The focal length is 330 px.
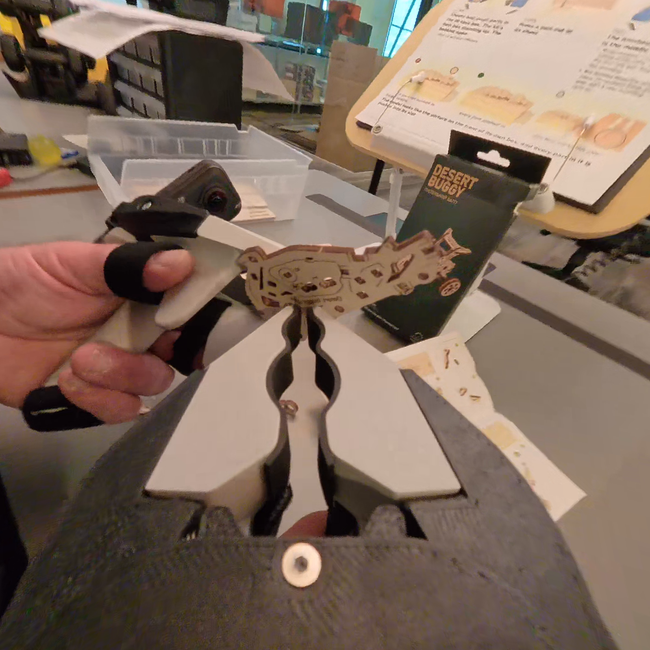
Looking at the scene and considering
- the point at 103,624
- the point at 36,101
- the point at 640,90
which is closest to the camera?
the point at 103,624

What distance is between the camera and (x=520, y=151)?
0.295 meters

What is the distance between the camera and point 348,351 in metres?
0.103

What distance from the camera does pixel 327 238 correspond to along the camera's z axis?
56.9cm

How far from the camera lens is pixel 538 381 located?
0.381 metres

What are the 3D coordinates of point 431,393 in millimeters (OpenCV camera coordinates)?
(28, 18, 88)

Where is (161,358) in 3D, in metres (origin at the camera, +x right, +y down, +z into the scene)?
(-0.099, 0.020, 0.191)

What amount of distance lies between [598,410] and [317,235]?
44.1 cm

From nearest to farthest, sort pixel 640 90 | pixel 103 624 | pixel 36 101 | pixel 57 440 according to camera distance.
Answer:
1. pixel 103 624
2. pixel 57 440
3. pixel 640 90
4. pixel 36 101

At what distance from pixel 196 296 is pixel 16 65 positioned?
1181mm

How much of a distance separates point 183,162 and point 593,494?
55.3 cm

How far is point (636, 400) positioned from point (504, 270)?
0.289 meters

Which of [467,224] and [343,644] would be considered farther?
[467,224]

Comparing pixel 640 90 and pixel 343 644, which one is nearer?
pixel 343 644

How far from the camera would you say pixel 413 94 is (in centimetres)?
41.7

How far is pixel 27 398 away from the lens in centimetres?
15.4

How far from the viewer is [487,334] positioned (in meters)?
0.437

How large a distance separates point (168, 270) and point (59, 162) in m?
0.637

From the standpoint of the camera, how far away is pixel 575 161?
321 millimetres

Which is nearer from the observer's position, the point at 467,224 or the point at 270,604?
the point at 270,604

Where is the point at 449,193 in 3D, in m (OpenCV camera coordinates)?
(0.118, -0.126, 0.330)

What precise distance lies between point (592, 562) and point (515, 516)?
268mm

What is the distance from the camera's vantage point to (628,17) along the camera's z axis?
34.7 centimetres
